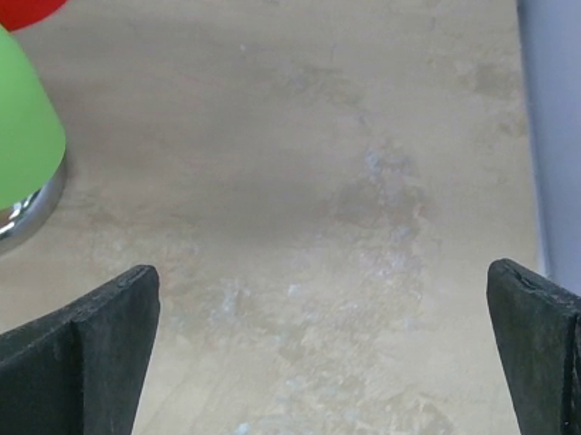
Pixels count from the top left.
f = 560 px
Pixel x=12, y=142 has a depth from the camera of 27.3 centimetres.
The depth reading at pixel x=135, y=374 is 13.4 centimetres.
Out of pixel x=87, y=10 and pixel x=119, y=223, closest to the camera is pixel x=119, y=223.
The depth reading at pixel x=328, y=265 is 47.7 centimetres.
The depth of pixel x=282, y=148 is 51.6 centimetres.
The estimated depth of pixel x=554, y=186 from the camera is 52.1 centimetres.
